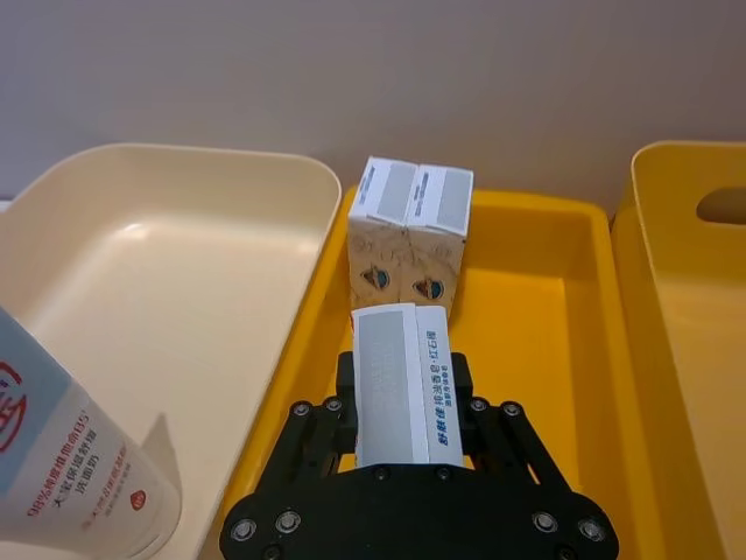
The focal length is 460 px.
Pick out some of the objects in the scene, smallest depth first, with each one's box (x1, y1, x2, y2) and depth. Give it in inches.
- yellow plastic bin: [612, 142, 746, 560]; 12.7 in
- yellow plastic bin: [224, 191, 662, 559]; 13.3 in
- beige plastic bin: [0, 145, 340, 560]; 15.0 in

